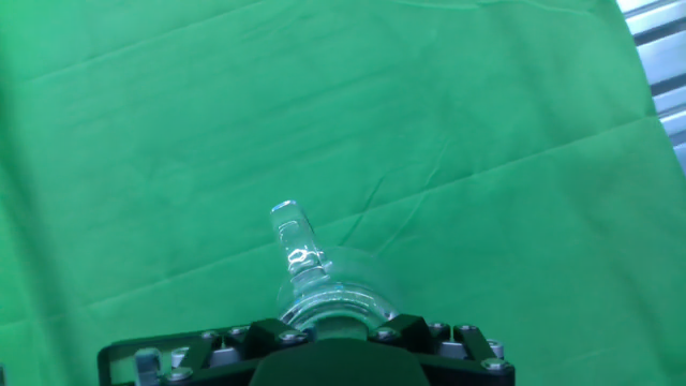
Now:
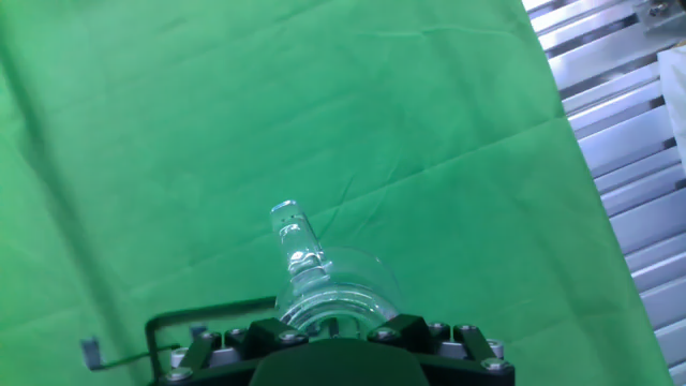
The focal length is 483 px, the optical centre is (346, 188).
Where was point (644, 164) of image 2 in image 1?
out of view
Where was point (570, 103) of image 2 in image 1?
[662, 102]
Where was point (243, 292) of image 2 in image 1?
[233, 316]
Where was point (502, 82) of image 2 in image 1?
[577, 70]
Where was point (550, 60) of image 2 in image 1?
[638, 48]
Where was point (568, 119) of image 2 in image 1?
[660, 120]
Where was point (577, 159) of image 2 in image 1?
[671, 168]
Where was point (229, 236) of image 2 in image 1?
[221, 243]
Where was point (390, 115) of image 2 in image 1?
[434, 103]
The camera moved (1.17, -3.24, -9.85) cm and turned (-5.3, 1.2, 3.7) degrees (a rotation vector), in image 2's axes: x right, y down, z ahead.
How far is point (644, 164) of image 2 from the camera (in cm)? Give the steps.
Same point in image 1: out of view, so can't triangulate
Estimated depth: about 45.6 cm
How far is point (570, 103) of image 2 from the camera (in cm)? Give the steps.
Same point in image 1: (662, 102)
Lens distortion: small
With the camera's turn undone = (662, 102) rotated by (5.3, -1.2, -3.7) degrees = (647, 36)
Parallax in x = 647 - 570 = 77 px
Pixels from centre = 647 - 346 = 301 px
Depth = (focal length * move right - pixels from centre * move ahead) / parallax = (483 * 1.17 - 301 * (-9.85)) / 77 = (565.11 - (-2964.85)) / 77 = 3529.96 / 77 = 45.8 cm
